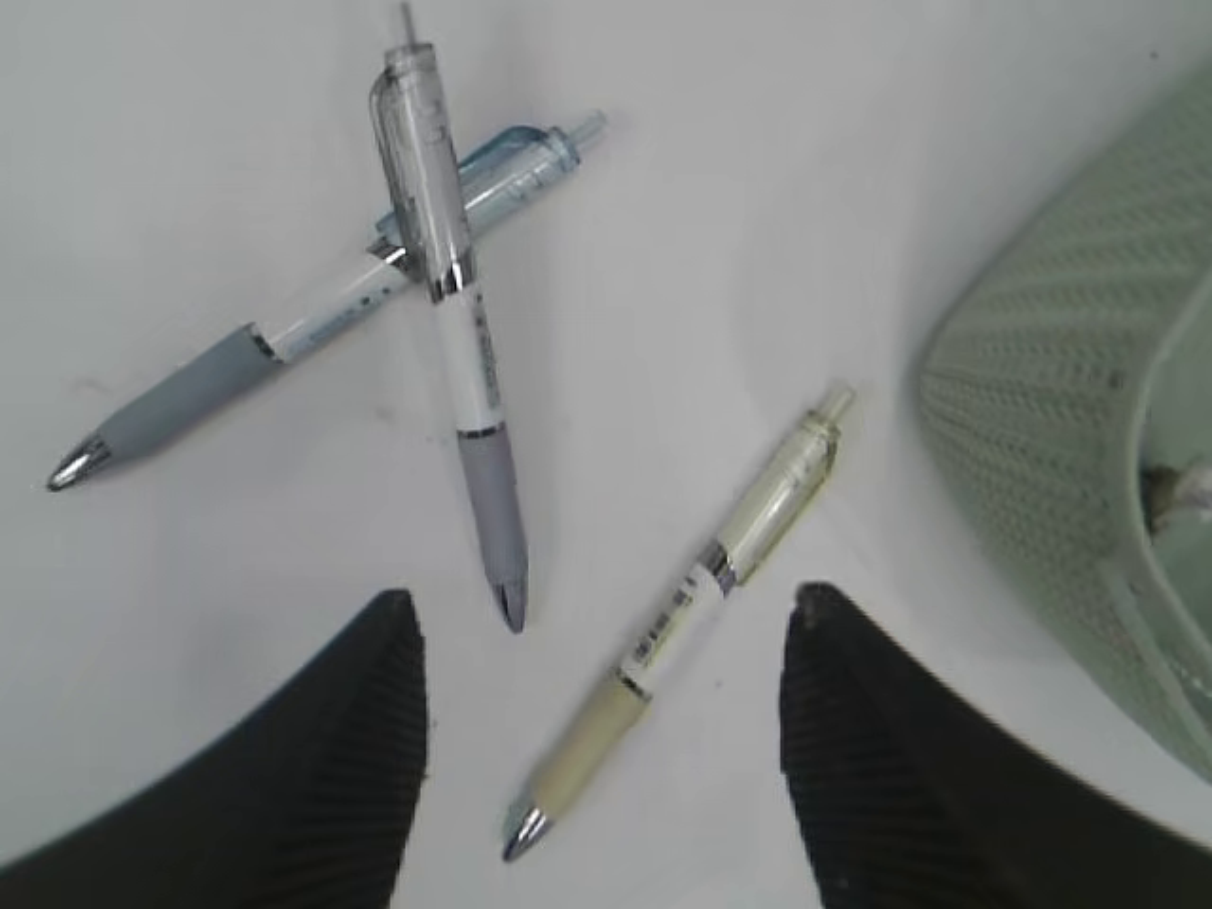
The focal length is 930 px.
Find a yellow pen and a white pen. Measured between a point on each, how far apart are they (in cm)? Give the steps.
Yellow pen: pixel (692, 606), depth ≈ 24.2 cm
White pen: pixel (451, 322), depth ≈ 21.3 cm
Difference across the image ≈ 9.1 cm
Depth difference = 24.2 − 21.3 = 2.9 cm
Total distance = √(difference across the image² + depth difference²) = √(9.1² + 2.9²) = 9.6 cm
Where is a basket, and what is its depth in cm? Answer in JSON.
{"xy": [1080, 457], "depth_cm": 17.6}
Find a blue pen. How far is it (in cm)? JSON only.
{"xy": [313, 313], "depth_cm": 21.3}
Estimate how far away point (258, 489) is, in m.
0.22
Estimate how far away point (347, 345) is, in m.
0.22
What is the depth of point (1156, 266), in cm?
17.9
